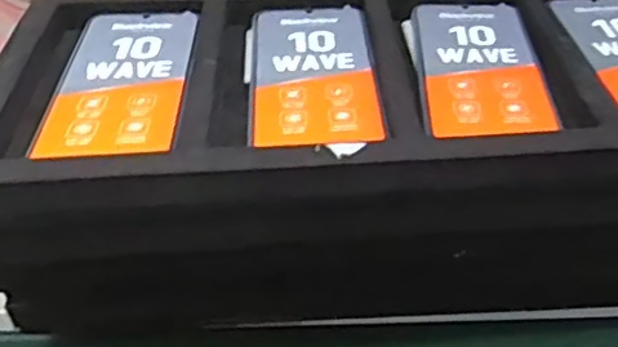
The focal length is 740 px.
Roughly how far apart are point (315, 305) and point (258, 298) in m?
0.037

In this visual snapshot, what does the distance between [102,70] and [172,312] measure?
162 millimetres

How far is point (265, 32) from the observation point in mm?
510

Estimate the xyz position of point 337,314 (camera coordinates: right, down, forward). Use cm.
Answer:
(2.0, 9.3, 49.1)

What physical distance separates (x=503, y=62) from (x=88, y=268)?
11.39 inches

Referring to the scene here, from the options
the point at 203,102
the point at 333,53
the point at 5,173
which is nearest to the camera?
the point at 5,173

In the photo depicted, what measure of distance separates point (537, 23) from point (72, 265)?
0.338 meters

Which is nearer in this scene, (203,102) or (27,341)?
(203,102)

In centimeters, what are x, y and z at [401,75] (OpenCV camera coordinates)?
(5.9, -6.2, 46.1)

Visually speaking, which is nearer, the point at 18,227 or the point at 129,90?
the point at 18,227

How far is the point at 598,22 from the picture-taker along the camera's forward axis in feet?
1.664

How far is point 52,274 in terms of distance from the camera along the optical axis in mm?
457

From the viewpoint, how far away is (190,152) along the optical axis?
15.62 inches

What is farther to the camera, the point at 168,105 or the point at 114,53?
the point at 114,53

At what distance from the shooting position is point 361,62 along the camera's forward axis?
0.477 metres

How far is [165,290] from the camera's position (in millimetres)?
477

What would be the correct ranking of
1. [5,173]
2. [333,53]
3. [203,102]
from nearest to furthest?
[5,173]
[203,102]
[333,53]

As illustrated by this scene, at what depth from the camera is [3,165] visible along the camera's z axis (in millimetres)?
392

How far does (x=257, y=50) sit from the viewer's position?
19.31 inches

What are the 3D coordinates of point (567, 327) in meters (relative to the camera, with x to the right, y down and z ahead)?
(0.186, 0.110, 0.516)

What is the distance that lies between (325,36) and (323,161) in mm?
146

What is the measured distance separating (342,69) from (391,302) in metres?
0.155

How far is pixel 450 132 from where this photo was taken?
0.411m
